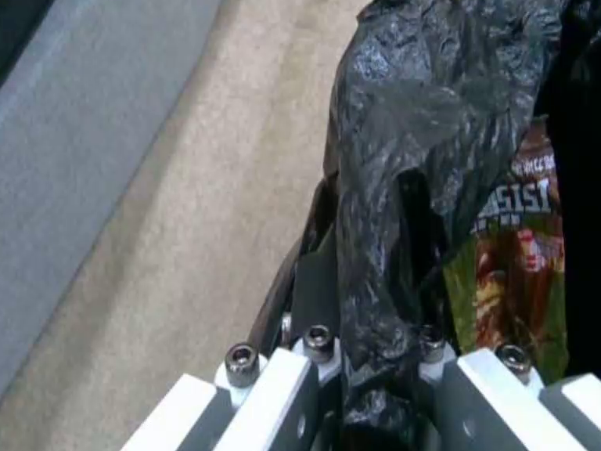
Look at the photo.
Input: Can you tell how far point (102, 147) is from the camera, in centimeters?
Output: 44.0
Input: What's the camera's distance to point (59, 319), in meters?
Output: 0.452
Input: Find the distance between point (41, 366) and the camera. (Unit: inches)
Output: 17.1
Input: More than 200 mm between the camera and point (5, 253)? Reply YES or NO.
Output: YES
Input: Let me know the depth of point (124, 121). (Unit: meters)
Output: 0.461
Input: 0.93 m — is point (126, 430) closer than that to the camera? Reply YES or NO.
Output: YES
